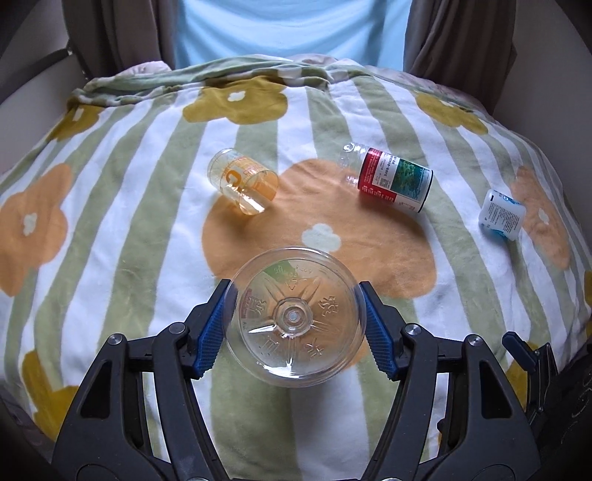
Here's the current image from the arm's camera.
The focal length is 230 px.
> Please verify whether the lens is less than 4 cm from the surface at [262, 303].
No
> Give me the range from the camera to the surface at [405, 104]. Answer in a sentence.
I'd say 44.2 cm.
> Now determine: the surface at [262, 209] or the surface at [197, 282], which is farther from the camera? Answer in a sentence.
The surface at [262, 209] sits farther back.
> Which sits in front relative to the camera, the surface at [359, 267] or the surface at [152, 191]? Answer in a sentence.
The surface at [359, 267] is closer to the camera.
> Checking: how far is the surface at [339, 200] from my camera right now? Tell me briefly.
About 29.8 cm from the camera.
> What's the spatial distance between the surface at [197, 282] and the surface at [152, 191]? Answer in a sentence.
It's about 17.7 cm.
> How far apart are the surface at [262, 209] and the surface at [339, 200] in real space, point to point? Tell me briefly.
Approximately 10.1 cm.
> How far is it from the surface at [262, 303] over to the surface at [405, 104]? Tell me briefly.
Somewhere around 54.6 cm.
